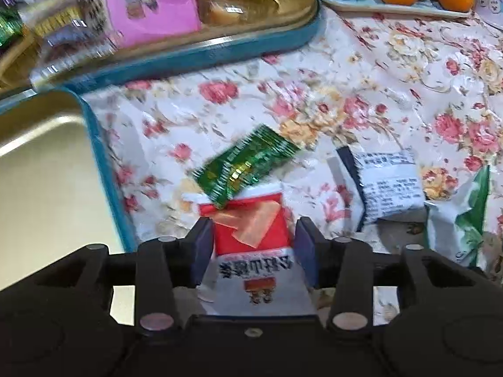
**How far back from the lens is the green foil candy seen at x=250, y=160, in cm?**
18.7cm from the camera.

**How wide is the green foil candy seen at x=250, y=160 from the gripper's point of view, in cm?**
About 2.5cm, judging by the image.

